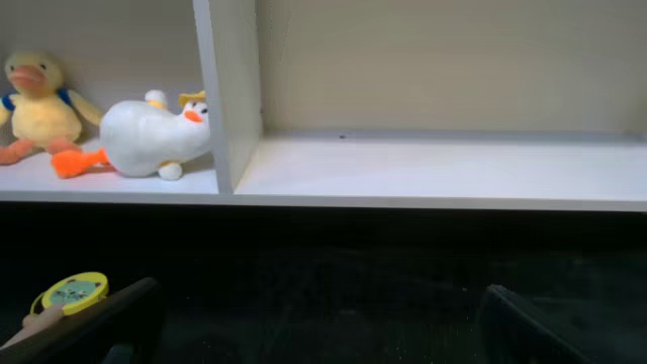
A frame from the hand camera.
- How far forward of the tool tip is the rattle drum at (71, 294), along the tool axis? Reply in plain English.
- Close to 133 mm.
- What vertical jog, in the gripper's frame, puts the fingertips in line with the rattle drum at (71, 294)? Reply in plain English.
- 150 mm down relative to the gripper axis.
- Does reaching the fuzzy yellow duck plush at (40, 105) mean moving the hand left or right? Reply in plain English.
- Left, that's it.
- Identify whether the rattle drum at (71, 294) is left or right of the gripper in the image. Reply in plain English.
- Left, that's it.
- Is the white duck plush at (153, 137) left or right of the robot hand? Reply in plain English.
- Left, no doubt.
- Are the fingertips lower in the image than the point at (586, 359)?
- No.
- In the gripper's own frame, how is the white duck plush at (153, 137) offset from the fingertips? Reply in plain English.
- It's 157 mm left, 30 mm down and 209 mm forward.
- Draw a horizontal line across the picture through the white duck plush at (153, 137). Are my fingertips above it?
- No.
